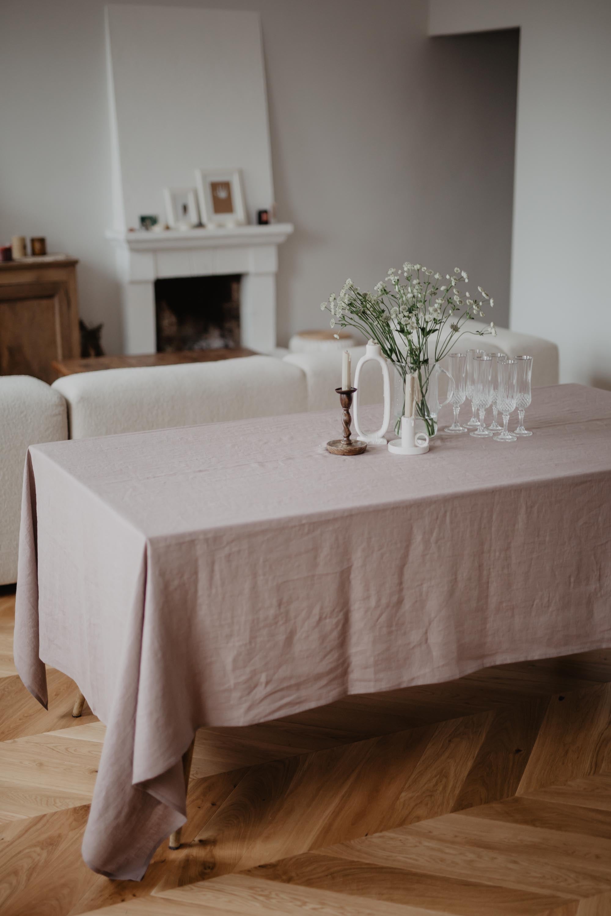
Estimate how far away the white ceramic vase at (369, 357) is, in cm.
235.4
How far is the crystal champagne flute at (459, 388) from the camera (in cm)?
245.7
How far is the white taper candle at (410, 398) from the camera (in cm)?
226.4
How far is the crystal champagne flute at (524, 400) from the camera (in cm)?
237.9
